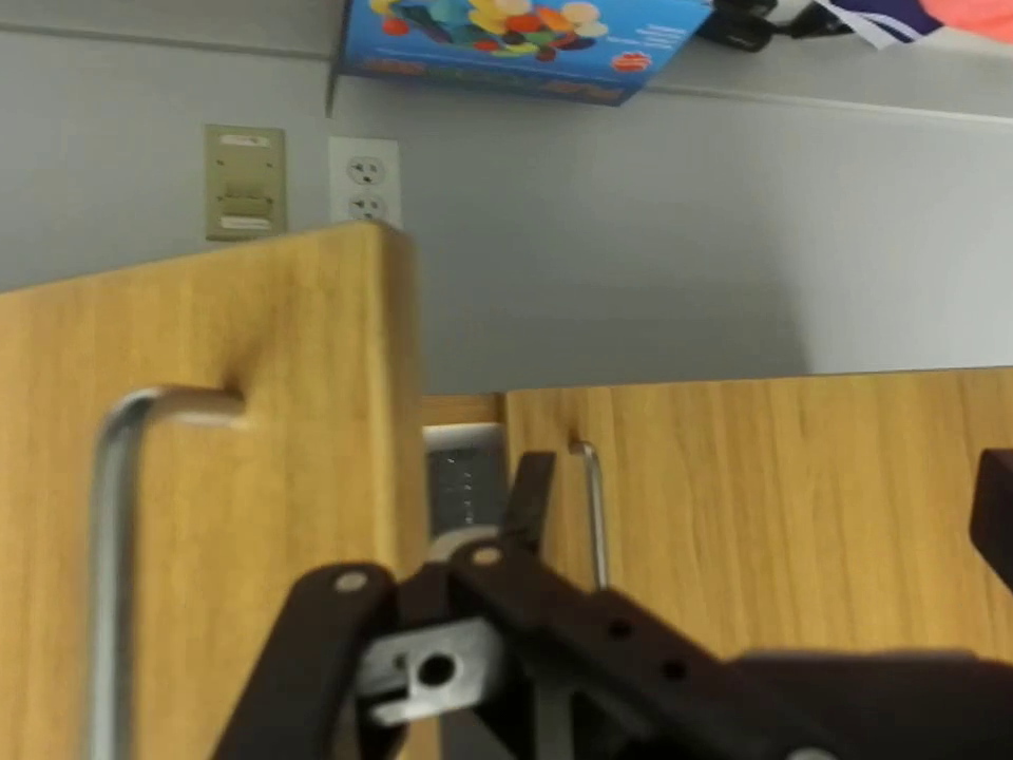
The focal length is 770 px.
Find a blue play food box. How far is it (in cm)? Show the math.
Location: (577, 51)
Endpoints: (340, 52), (673, 52)
Size in the image = 673 − 340 = 333 px
Actual size ≈ 29.8 cm
Depth = focal length × actual size / size in the image = 770 × 29.8 / 333 = 68.9 cm
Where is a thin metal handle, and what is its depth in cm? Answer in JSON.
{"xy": [581, 447], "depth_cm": 42.9}
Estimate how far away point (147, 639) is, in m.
0.17
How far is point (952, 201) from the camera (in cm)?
102.9
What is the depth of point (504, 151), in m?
0.85
